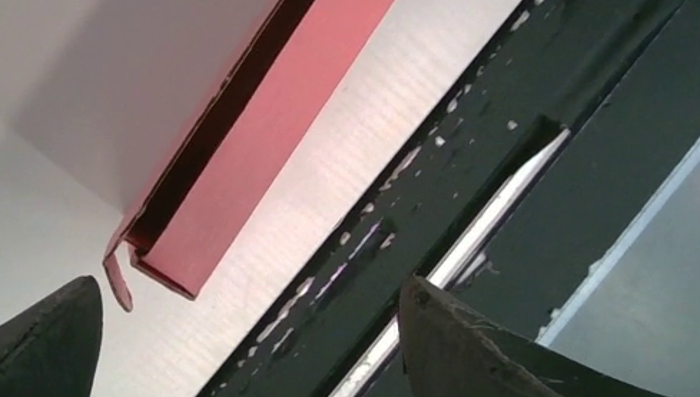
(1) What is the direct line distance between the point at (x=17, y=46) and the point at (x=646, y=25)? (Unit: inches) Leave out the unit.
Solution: 11.7
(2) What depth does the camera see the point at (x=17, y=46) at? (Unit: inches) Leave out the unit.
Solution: 9.2
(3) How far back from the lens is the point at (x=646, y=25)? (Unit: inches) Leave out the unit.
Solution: 13.0
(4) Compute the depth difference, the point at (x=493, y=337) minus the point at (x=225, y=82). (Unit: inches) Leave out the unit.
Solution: -3.4
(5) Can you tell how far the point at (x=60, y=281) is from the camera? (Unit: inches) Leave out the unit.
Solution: 10.0
